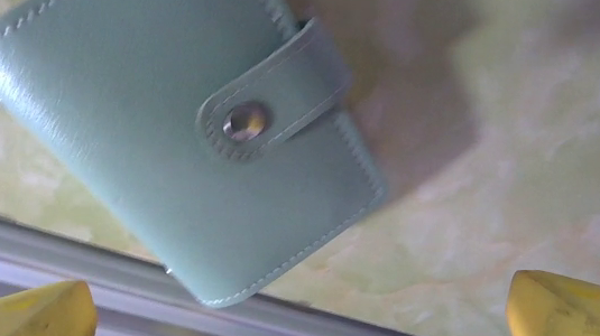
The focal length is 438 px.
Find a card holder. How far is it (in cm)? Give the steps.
Location: (172, 115)
Edges: (88, 187), (297, 25)
Span in pixels = sqrt((297 - 88)^2 + (187 - 25)^2) = 264 px
Actual span ≈ 7.1 cm
Depth = focal length * actual span / span in pixels = 438 * 7.1 / 264 = 11.8 cm
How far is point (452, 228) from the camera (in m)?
0.175
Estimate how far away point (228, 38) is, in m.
0.109
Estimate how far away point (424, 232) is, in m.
0.173
